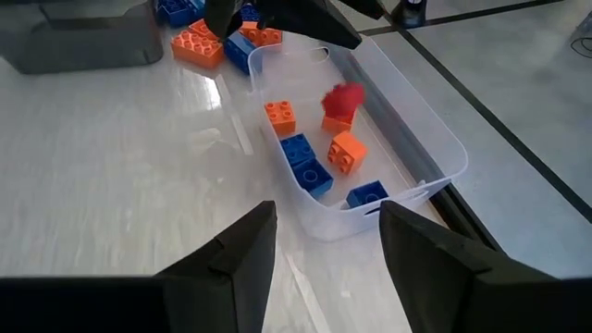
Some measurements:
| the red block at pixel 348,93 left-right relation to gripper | Right |
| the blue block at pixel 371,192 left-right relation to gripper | Right |
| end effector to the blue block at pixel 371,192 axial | 16.0 cm |
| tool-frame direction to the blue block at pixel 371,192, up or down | Down |
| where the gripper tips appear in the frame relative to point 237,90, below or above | Below |
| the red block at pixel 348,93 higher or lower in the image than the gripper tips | Higher |
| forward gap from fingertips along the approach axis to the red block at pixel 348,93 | 20.7 cm |
